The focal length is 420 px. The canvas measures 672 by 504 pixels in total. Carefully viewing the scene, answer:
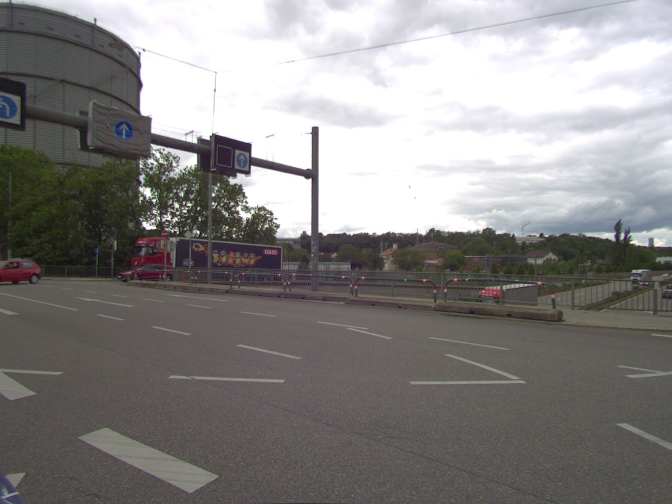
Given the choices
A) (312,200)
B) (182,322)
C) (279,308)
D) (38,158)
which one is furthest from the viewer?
(38,158)

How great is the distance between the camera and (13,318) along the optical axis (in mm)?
10866

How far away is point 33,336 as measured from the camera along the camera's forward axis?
8.20 metres

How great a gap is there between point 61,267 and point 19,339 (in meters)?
36.4

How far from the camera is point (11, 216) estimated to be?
4246cm

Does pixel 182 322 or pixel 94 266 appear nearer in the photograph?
pixel 182 322

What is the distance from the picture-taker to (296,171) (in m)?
19.3

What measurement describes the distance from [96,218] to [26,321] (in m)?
39.0

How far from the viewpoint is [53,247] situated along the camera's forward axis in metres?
38.1

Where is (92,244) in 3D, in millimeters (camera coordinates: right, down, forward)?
(-28426, -813, 46991)

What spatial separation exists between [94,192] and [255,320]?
4161 cm

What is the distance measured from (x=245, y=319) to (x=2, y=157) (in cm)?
5418

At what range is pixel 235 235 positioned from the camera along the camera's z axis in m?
49.3

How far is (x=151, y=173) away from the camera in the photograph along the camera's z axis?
1930 inches

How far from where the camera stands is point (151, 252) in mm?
35620

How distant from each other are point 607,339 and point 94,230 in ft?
154

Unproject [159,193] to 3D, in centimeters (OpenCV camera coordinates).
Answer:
(-2030, -656, 4685)

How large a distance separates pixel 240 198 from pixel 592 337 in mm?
44919

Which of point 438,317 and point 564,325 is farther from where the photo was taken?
point 438,317

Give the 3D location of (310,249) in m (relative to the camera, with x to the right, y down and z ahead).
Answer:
(-1.28, -0.11, 20.27)

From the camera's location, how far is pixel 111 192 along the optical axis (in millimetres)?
42898

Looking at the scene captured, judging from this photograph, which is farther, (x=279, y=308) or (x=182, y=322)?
(x=279, y=308)

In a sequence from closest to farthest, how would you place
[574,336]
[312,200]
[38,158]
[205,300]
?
1. [574,336]
2. [205,300]
3. [312,200]
4. [38,158]
